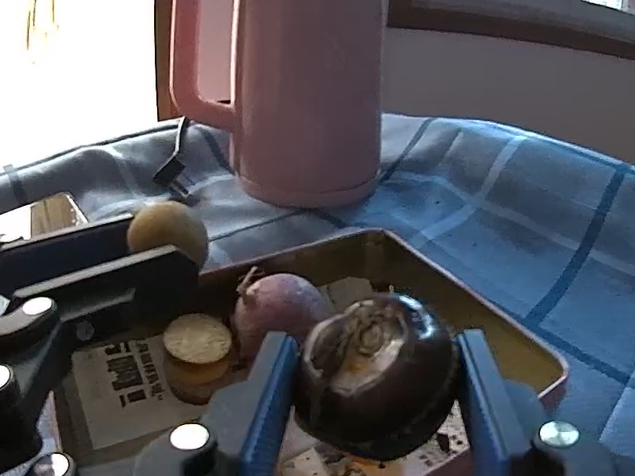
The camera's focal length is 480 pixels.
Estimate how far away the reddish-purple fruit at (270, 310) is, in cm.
22.7
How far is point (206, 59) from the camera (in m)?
1.02
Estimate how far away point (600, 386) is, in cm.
23.8
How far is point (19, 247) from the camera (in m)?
0.12
